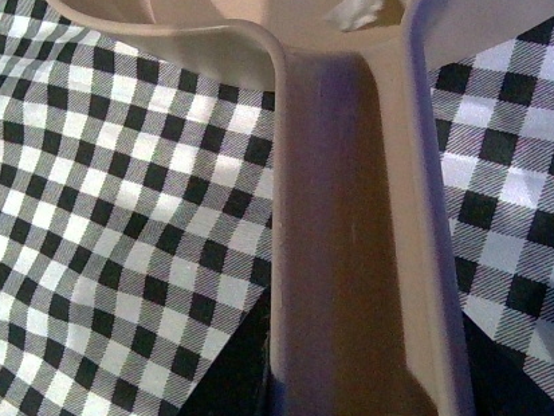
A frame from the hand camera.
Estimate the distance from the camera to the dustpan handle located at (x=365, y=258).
9.6 cm, roughly.
